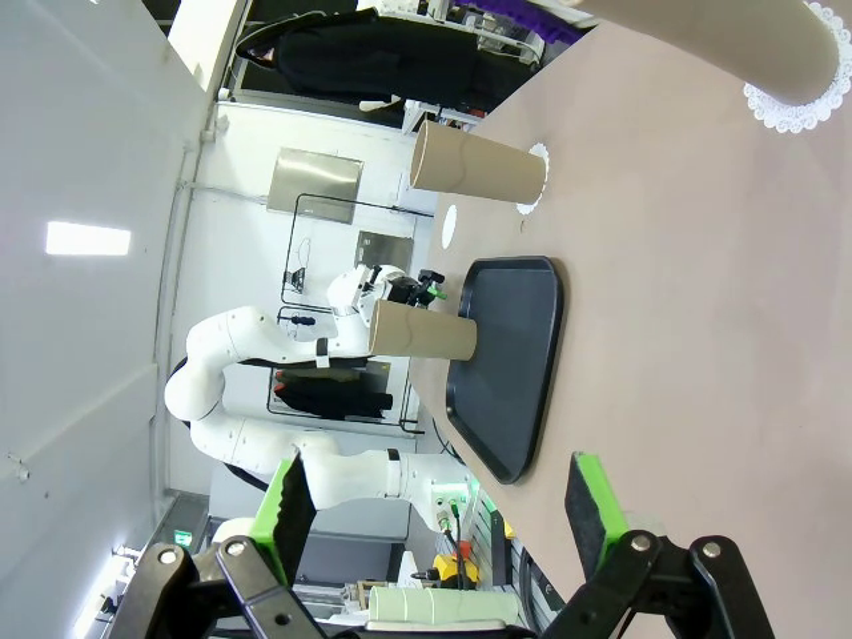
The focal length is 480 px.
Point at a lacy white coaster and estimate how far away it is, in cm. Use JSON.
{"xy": [779, 116], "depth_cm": 22.3}
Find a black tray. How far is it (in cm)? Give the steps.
Location: (513, 296)
Edge pixels: (485, 463), (520, 257)
Span in pixels = sqrt((520 - 485)^2 + (463 - 257)^2) = 209 px
Real span: about 26.2 cm
Distance = focal length * real span / span in pixels = 480 * 26.2 / 209 = 60.2 cm
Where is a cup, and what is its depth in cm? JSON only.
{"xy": [454, 160], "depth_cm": 53.6}
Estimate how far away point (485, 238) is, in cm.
76.5
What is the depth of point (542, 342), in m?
0.507
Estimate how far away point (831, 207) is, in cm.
19.0
